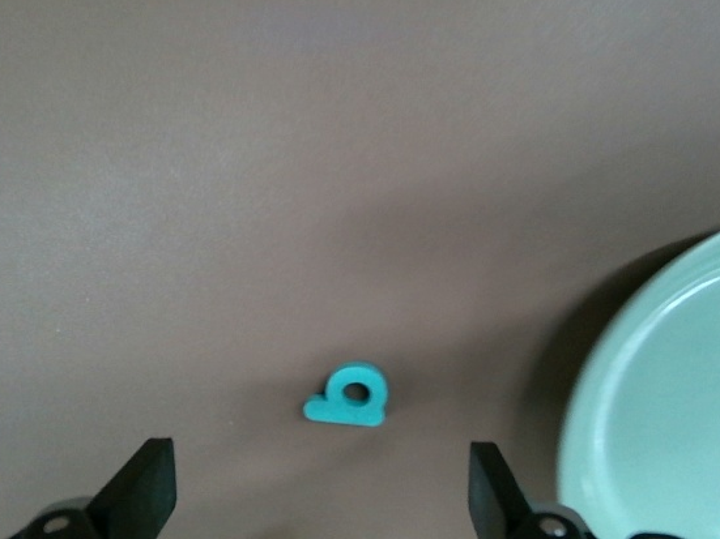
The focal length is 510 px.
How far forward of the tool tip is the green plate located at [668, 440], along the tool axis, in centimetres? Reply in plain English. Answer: Counting only the direction the gripper points, the green plate located at [668, 440] is ahead of the jaw tips by 4.0 centimetres.
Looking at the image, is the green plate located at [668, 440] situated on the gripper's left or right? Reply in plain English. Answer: Aligning the TCP with the green plate located at [668, 440] requires a shift to the right.
